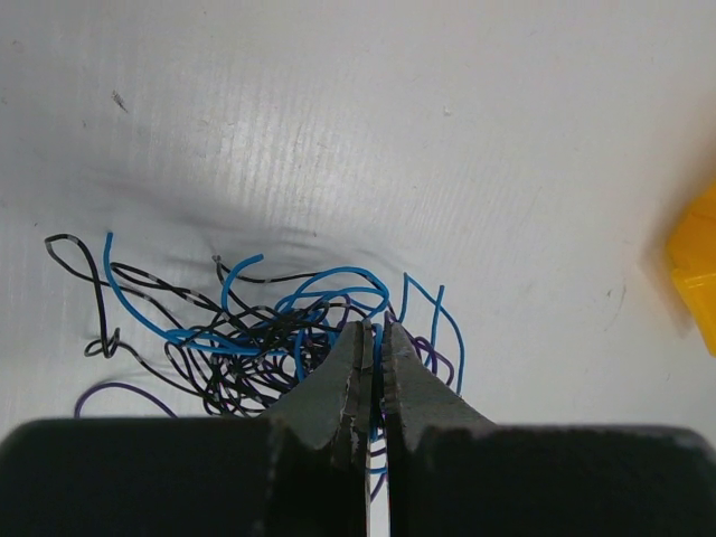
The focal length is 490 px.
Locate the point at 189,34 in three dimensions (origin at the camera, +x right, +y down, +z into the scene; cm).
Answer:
(-6.0, -8.3, 17.5)

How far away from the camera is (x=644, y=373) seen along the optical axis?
14.79 inches

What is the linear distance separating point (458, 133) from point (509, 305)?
110 millimetres

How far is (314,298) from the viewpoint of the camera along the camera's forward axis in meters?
0.23

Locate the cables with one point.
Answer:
(239,324)

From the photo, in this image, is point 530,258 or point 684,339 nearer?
point 530,258

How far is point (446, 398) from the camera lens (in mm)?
86

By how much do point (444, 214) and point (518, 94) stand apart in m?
0.07

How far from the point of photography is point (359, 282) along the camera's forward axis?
0.24 meters

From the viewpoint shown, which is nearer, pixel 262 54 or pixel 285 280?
pixel 262 54

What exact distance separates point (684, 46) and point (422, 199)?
0.20m

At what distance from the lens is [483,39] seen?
0.22 metres

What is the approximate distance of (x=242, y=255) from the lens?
0.681 ft

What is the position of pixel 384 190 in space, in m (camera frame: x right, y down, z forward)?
(0.012, -0.036, 0.226)

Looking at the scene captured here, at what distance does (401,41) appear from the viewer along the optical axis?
0.21 meters

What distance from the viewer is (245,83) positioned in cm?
18.7

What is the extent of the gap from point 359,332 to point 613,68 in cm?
23.3

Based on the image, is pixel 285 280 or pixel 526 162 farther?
pixel 526 162
